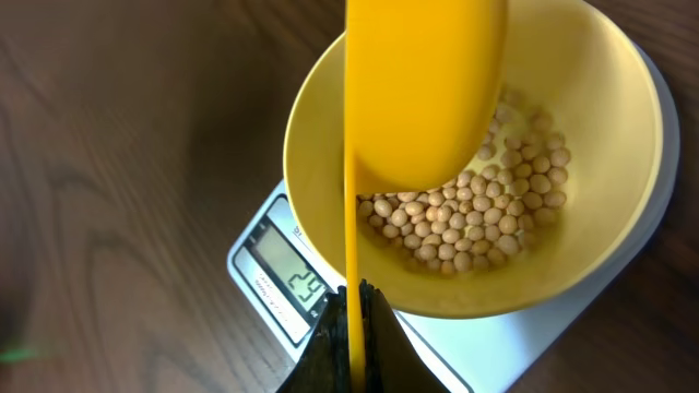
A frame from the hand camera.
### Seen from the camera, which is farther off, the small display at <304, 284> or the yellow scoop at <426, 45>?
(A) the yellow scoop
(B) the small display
B

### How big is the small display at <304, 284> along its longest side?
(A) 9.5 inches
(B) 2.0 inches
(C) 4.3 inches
B

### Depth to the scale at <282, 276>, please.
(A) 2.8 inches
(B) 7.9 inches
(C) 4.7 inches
B

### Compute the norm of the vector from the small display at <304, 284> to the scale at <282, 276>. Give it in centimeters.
1.5 centimeters.

